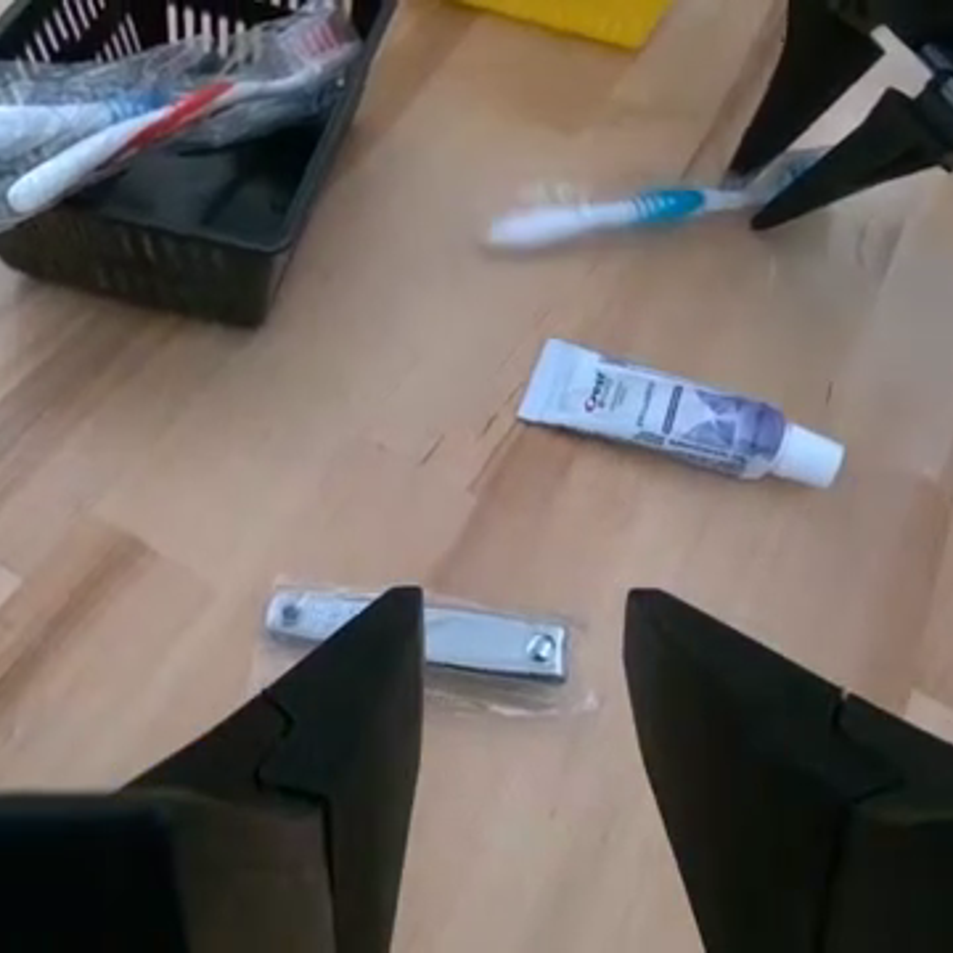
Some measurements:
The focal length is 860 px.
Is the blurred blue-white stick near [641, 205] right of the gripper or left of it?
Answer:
right
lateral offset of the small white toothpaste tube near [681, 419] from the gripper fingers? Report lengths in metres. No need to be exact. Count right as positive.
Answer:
+0.06
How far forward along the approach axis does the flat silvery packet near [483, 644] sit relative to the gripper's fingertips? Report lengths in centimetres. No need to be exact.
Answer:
10
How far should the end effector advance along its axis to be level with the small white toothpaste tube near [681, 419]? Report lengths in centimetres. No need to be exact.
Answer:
16
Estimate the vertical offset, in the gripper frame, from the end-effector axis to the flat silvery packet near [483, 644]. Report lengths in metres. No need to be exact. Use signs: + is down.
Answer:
+0.06
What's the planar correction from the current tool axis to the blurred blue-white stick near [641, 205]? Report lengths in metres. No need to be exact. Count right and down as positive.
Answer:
(+0.06, -0.04)
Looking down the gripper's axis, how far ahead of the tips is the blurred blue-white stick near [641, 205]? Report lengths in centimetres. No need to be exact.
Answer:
26
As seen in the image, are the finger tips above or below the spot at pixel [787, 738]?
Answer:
above
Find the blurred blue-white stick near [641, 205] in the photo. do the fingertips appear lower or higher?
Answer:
lower
